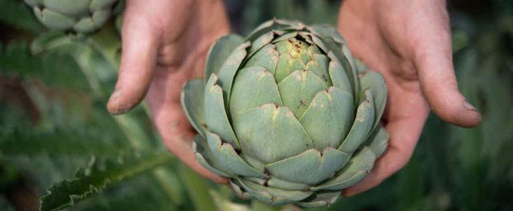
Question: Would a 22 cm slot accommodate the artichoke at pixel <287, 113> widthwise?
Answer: yes

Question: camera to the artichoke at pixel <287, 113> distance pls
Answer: 18.4 in

